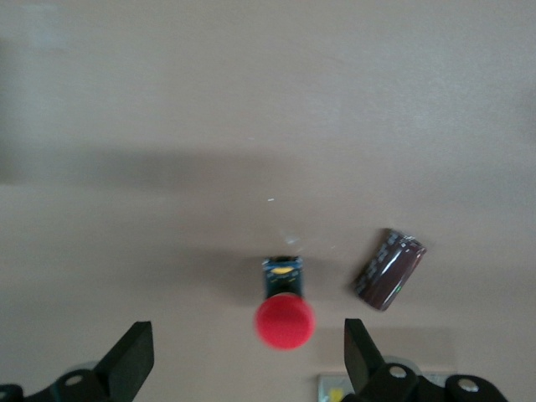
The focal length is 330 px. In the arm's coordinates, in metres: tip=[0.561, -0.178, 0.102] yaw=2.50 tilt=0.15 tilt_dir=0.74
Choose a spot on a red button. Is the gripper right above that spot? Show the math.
Red button: at (285, 316)
Spot straight below the gripper: (261, 248)
Gap right in the image: about 0.018 m
Gap up in the image: about -0.018 m
Image right, in the arm's axes = (cos(yaw), sin(yaw)) = (cos(2.50), sin(2.50)) = (-0.801, 0.598)
Image up, in the arm's axes = (-sin(yaw), cos(yaw)) = (-0.598, -0.801)
Move = gap right * image right + gap up * image up = 0.018 * (-0.801, 0.598) + (-0.018) * (-0.598, -0.801) = (-0.004, 0.025) m
Goal = tip + move = (0.561, -0.178) + (-0.004, 0.025) = (0.557, -0.153) m
Length of the move = sqrt((-0.004)^2 + 0.025^2) = 0.025 m
Lined up (within 0.02 m)? 0.025 >= 0.02, so no
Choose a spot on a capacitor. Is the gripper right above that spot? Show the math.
Capacitor: at (389, 270)
Spot straight below the gripper: (261, 248)
Gap right in the image: about 0.100 m
Gap up in the image: about -0.012 m
Image right, in the arm's axes = (cos(yaw), sin(yaw)) = (cos(2.50), sin(2.50)) = (-0.801, 0.598)
Image up, in the arm's axes = (-sin(yaw), cos(yaw)) = (-0.598, -0.801)
Move = gap right * image right + gap up * image up = 0.100 * (-0.801, 0.598) + (-0.012) * (-0.598, -0.801) = (-0.073, 0.069) m
Goal = tip + move = (0.561, -0.178) + (-0.073, 0.069) = (0.488, -0.109) m
Length of the move = sqrt((-0.073)^2 + 0.069^2) = 0.100 m
Lined up (within 0.02 m)? 0.100 >= 0.02, so no
